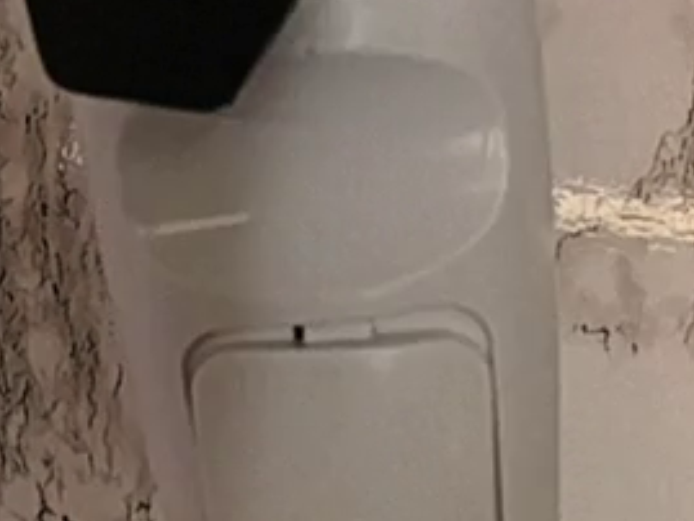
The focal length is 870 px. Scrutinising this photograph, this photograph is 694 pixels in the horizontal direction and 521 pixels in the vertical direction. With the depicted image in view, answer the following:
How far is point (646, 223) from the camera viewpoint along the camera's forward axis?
0.578ft

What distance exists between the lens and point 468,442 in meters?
0.079

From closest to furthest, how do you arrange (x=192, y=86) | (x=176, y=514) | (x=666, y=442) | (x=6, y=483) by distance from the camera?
(x=192, y=86)
(x=176, y=514)
(x=666, y=442)
(x=6, y=483)

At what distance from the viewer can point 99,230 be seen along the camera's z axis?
3.03 inches

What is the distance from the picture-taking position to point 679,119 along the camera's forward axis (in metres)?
0.173

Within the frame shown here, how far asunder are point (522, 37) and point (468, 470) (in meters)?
0.040

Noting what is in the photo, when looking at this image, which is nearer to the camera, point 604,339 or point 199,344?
point 199,344

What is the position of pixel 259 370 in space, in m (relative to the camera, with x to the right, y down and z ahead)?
(-0.008, 0.010, 0.076)

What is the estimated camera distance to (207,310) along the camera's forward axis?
0.074 meters

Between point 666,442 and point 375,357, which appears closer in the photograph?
point 375,357

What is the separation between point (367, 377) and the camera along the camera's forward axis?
7.5 cm

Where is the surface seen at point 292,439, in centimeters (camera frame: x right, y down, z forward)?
(-0.5, 1.6, 7.8)

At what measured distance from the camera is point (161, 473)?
0.282 feet

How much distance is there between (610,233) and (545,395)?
0.103 metres

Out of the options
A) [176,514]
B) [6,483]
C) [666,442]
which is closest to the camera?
[176,514]

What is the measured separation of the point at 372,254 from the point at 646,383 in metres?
0.126

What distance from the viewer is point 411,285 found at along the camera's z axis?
73 millimetres

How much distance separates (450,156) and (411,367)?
0.019 meters

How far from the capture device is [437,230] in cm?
7.2

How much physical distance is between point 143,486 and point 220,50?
162mm

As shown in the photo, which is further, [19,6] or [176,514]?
[19,6]

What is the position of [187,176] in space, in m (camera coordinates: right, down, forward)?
(-0.013, -0.007, 0.070)

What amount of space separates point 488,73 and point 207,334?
33 millimetres
